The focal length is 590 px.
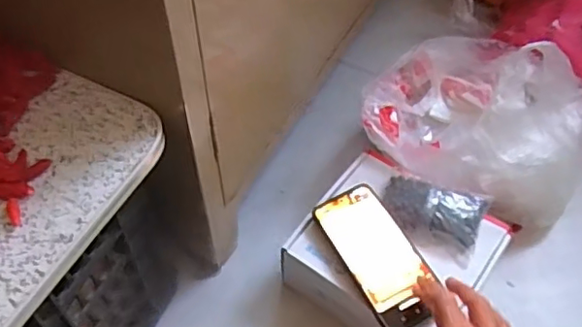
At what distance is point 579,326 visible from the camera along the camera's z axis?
2.409 ft

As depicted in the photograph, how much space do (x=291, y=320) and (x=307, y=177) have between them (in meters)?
0.210

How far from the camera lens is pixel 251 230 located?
0.811m

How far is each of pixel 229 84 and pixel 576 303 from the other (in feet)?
1.721

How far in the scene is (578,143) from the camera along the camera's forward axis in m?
0.764

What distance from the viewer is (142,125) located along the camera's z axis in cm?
49.7

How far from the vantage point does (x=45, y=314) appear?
48.1cm

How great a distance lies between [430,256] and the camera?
26.50 inches

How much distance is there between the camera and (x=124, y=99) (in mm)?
514

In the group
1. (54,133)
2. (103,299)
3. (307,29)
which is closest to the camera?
(54,133)

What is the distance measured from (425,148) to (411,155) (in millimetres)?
18

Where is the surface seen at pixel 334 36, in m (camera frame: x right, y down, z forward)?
(0.072, -0.213, 0.977)

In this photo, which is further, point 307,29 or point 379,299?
point 307,29

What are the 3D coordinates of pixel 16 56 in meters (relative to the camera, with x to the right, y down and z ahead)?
(-0.265, -0.103, 0.549)

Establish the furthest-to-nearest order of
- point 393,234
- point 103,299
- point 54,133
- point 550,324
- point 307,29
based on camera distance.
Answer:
point 307,29, point 550,324, point 393,234, point 103,299, point 54,133

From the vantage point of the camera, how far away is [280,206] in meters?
0.830

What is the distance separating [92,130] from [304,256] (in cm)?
28.6

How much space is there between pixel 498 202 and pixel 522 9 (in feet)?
1.213

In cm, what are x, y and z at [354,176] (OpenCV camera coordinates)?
(7.9, 1.5, 74.2)

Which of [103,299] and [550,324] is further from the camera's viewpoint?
[550,324]

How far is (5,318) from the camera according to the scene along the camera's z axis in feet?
1.307

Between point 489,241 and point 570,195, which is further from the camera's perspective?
point 570,195

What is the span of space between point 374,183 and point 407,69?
0.638 feet
